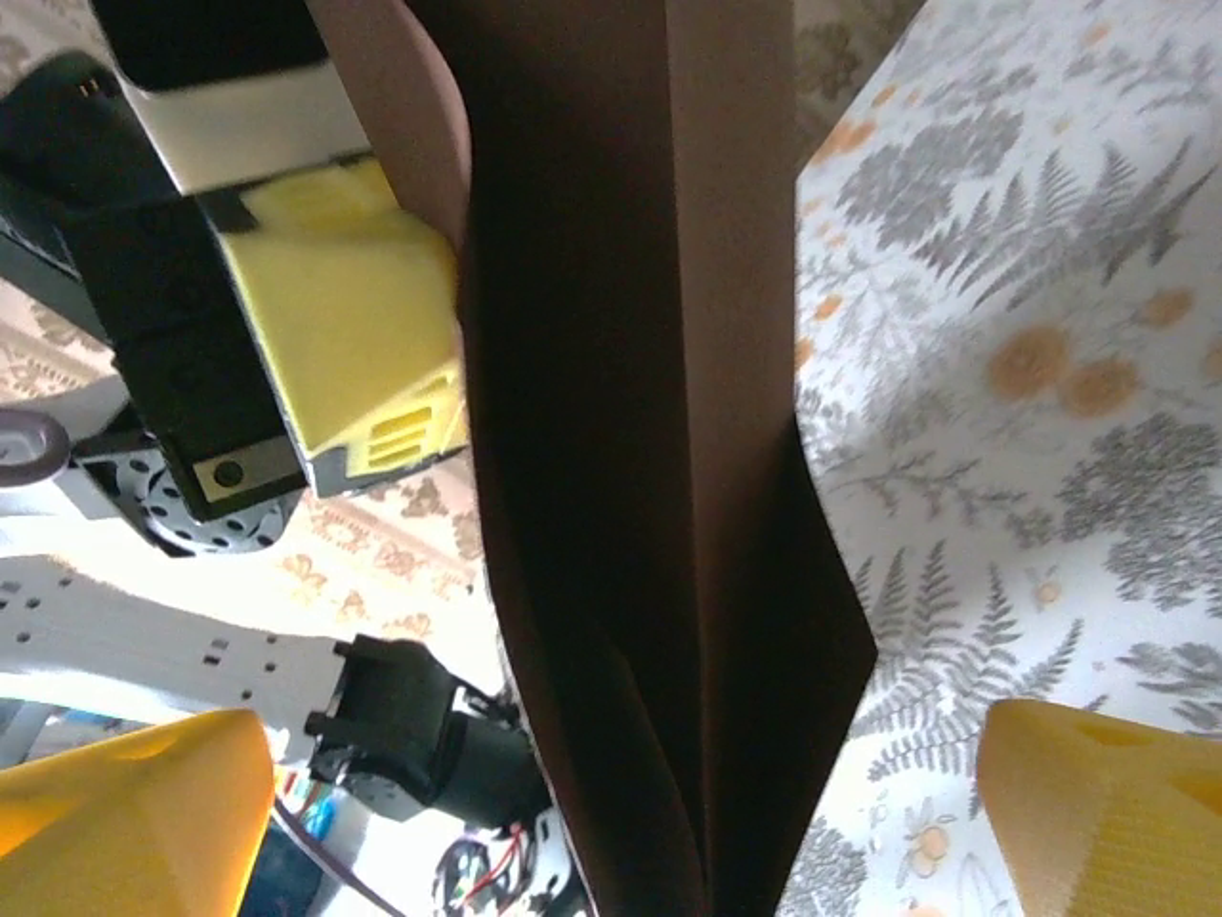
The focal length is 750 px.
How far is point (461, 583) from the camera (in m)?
0.790
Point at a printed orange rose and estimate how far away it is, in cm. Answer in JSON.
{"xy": [1028, 363], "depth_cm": 33.8}
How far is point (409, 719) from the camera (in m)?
0.423
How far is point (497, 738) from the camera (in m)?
0.463
